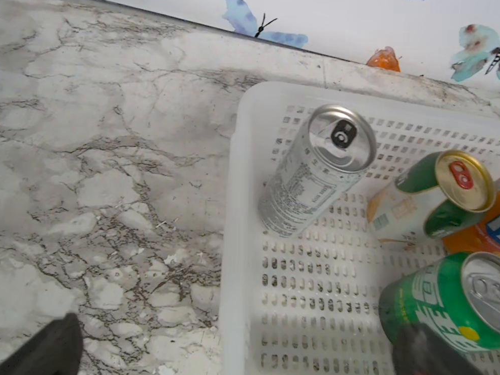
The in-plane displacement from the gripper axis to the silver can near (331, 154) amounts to 65 millimeters right and 24 millimeters down.
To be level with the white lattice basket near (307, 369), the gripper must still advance 119 millimeters.
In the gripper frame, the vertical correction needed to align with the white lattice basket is 208 millimeters down.
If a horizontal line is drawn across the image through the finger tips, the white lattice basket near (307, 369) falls below it.
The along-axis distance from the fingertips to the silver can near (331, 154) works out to 145 millimeters.
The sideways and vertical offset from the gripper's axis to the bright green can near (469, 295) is 162 millimeters right and 107 millimeters down.
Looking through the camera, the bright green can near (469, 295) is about 237 millimeters away.
